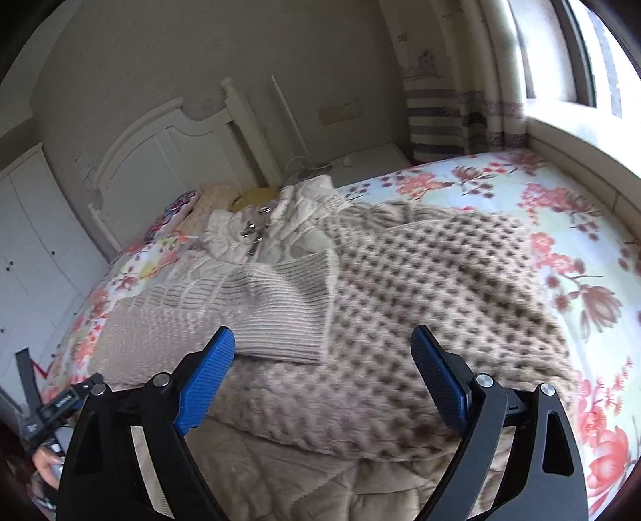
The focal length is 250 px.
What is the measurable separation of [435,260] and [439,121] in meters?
0.662

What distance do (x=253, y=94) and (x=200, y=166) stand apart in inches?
17.39

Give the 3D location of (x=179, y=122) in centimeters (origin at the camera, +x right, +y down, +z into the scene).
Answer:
(-68.8, -68.1, 90.2)

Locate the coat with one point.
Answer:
(280, 469)

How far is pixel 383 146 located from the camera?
37.05 inches

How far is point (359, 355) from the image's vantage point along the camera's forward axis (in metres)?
0.146

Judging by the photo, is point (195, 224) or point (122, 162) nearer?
point (195, 224)

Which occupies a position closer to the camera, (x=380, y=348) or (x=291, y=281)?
(x=380, y=348)

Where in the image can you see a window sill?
(580, 132)

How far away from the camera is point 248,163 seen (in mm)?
1049

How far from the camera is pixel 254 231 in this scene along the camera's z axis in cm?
35.1

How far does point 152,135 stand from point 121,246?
3.351ft

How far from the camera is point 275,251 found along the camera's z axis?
11.31 inches

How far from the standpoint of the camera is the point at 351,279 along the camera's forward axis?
0.188 metres

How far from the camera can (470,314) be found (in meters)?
0.124

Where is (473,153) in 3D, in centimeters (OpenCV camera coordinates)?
(38.6, -28.4, 50.0)

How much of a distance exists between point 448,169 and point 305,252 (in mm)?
262

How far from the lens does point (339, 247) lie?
0.759ft

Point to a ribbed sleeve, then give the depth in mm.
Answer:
(277,308), 187 mm

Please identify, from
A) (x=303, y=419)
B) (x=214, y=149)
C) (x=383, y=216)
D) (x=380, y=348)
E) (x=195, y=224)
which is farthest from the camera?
(x=214, y=149)

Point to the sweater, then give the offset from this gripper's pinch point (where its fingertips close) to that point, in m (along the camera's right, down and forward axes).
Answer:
(440, 296), offset (0.072, -0.017, 0.010)
